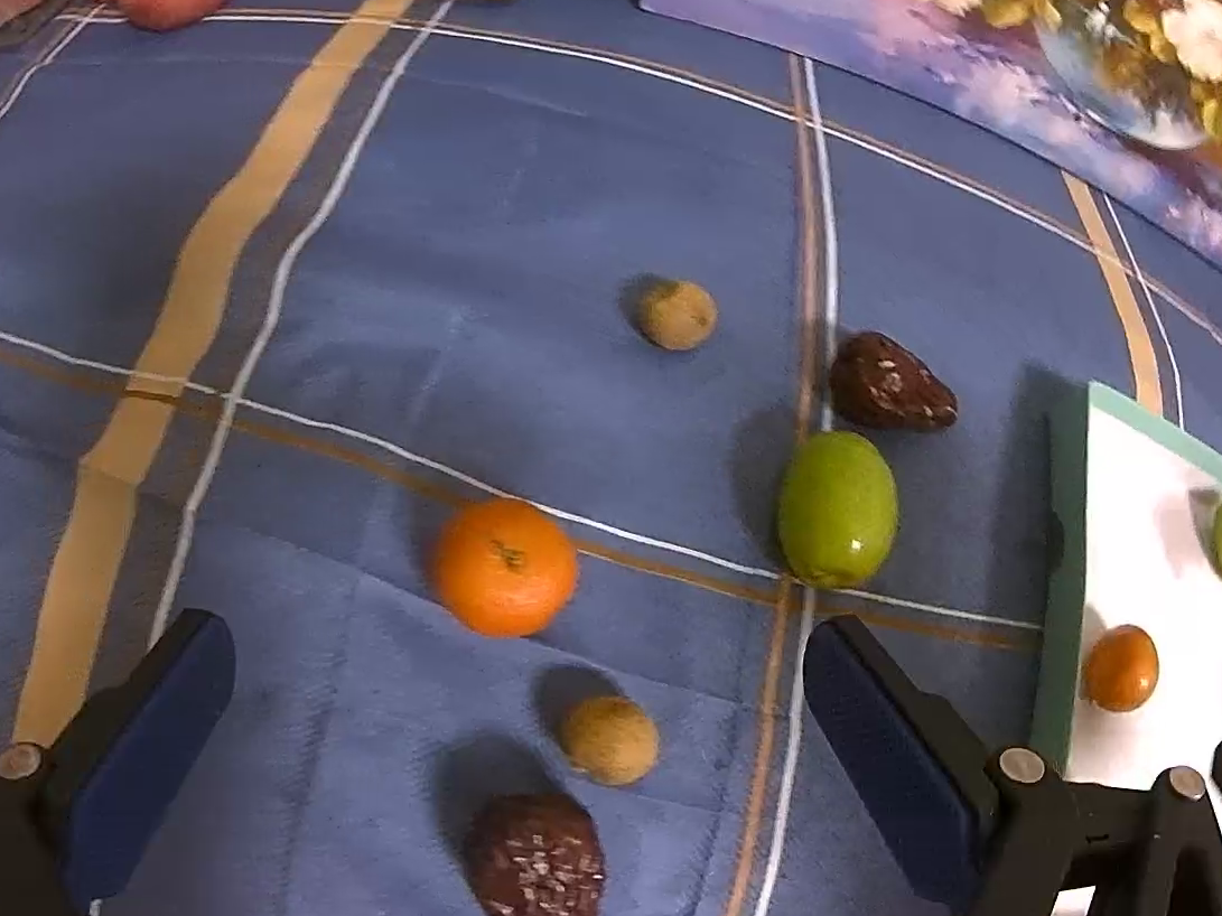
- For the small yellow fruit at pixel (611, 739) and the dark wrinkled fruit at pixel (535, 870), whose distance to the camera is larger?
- The small yellow fruit
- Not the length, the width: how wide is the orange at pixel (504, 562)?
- Roughly 3.7 centimeters
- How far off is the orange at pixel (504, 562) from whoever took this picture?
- Roughly 17.4 centimeters
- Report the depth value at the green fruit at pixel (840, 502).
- Roughly 18.3 centimeters
